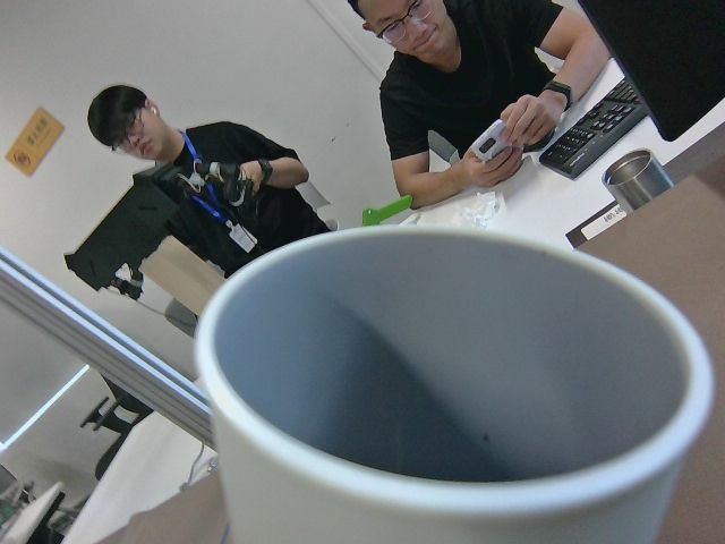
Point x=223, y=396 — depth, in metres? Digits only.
0.083
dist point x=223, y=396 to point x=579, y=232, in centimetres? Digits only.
75.1
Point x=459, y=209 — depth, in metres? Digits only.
1.093
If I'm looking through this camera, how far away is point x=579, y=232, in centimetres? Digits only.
75.3
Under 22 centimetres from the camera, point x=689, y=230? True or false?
False.
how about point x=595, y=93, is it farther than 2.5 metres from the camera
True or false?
False.
